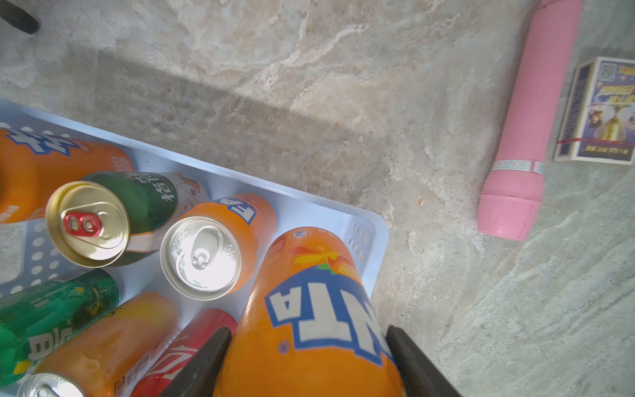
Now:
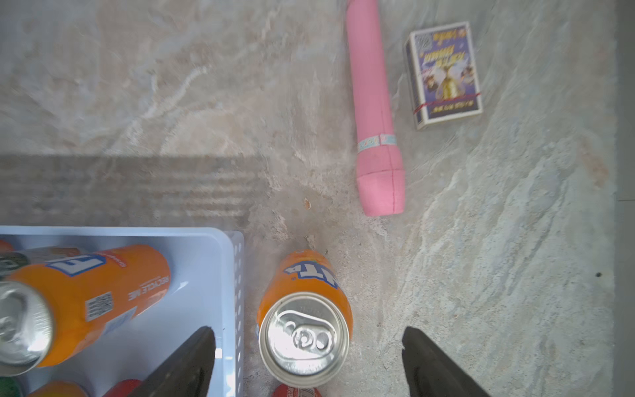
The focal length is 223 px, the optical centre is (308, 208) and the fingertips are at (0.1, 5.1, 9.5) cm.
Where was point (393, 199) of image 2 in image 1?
[522, 228]
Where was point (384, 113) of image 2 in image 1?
[544, 140]
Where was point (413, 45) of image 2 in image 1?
[595, 72]
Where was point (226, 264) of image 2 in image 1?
[377, 250]
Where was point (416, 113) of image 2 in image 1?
[562, 144]
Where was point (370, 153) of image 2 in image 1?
[515, 176]
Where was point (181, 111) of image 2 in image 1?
[323, 68]
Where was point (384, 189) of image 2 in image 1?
[517, 216]
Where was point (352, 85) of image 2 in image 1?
[511, 95]
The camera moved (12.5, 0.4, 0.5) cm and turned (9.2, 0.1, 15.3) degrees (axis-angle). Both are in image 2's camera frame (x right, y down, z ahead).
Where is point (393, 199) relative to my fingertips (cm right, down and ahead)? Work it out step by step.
In image 1: (522, 228)
Lens distortion: small
Corrected for the turn = (522, 228) rotated by (-9.2, -0.1, -15.3) degrees = (525, 206)
Disparity in x = 525 - 393 = 132 px
Pixels from centre = 525 - 308 = 217 px
Depth = (focal length * move right - pixels from centre * move ahead) / disparity = (223 * 12.5 - 217 * 0.5) / 132 = (2787.5 - 108.5) / 132 = 2679 / 132 = 20.3 cm
Right of the camera = (x - centre x) * depth / focal length = (393 - 308) * 20.3 / 223 = 7.7 cm
Down from the camera = (y - centre y) * depth / focal length = (199 - 208) * 20.3 / 223 = -0.8 cm
From the fingertips = (right, down, depth) - fingertips = (7.7, -0.8, 20.3) - (0.1, 5.1, 9.5) = (7.6, -5.9, 10.8) cm
Between the fingers? no
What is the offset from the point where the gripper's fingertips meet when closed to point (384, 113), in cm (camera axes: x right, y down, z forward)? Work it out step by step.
In image 1: (544, 140)
Lens distortion: small
Corrected for the turn = (544, 140) rotated by (-9.2, -0.1, -15.3) degrees = (510, 122)
Disparity in x = 510 - 384 = 126 px
Pixels from centre = 510 - 308 = 202 px
Depth = (focal length * move right - pixels from centre * move ahead) / disparity = (223 * 12.5 - 202 * 0.5) / 126 = (2787.5 - 101) / 126 = 2686.5 / 126 = 21.3 cm
Right of the camera ~ 7.2 cm
Down from the camera ~ -8.5 cm
From the fingertips = (right, down, depth) - fingertips = (7.2, -8.5, 21.3) - (0.1, 5.1, 9.5) = (7.1, -13.6, 11.8) cm
Between the fingers? no
